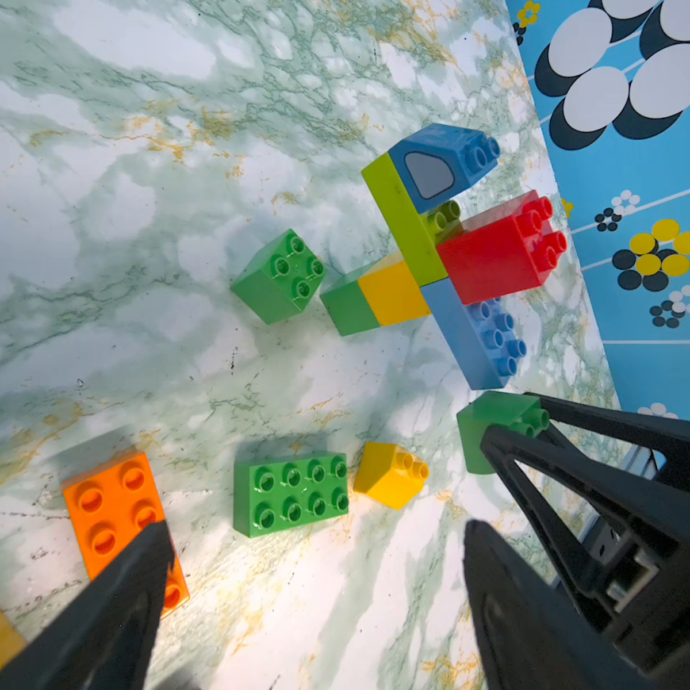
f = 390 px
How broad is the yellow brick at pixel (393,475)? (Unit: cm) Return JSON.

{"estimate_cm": 4.1}

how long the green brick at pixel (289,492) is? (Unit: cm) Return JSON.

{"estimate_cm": 6.4}

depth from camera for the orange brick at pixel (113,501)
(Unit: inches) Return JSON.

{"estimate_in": 6.2}

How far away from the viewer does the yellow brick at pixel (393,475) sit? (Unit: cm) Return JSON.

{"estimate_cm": 24.0}

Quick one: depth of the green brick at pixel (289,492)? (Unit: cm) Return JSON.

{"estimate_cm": 20.5}

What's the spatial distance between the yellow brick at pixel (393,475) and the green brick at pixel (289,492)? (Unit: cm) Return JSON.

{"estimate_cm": 7.2}

